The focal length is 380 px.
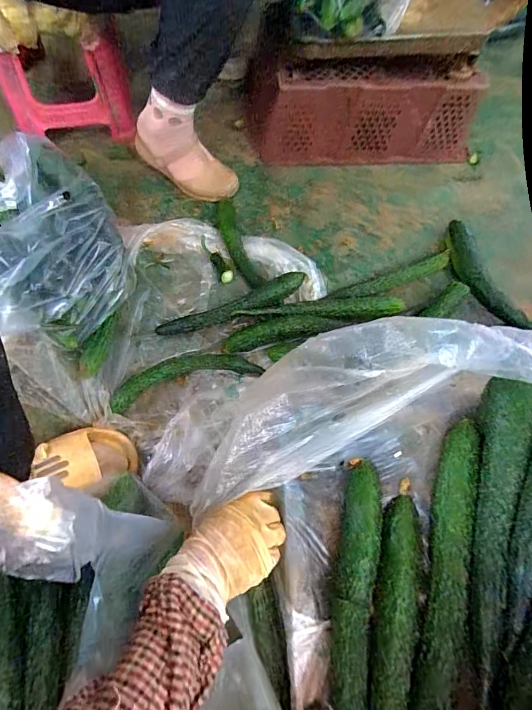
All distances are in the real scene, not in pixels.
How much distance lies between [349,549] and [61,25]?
925mm

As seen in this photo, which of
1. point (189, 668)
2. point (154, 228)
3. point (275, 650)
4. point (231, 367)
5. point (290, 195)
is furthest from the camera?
point (290, 195)

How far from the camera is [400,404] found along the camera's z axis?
442 mm

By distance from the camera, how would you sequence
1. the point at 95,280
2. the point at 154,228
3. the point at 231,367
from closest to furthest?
the point at 95,280 < the point at 231,367 < the point at 154,228

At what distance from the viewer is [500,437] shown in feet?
1.331

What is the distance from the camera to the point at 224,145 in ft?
2.830

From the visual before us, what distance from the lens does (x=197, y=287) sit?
0.696 m

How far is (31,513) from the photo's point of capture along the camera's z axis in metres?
0.193

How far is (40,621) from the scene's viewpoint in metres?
0.411

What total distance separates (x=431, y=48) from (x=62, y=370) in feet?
2.807

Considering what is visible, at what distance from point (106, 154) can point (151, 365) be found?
0.534m

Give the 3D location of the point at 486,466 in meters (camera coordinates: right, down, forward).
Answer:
(0.222, 0.111, 0.409)

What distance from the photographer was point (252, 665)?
15.30 inches

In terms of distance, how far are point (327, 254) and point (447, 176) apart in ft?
1.172

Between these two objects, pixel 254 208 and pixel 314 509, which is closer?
pixel 314 509

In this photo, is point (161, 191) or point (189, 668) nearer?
point (189, 668)

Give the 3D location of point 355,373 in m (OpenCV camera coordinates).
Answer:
(0.098, 0.020, 0.437)

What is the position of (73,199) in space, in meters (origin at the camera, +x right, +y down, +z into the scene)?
(-0.300, -0.242, 0.559)

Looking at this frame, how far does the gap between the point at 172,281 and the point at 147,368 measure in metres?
0.185

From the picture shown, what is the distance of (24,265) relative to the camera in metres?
0.448

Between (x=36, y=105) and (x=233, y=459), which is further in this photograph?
(x=36, y=105)

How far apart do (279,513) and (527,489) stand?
24.2cm

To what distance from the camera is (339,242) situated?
0.756 m
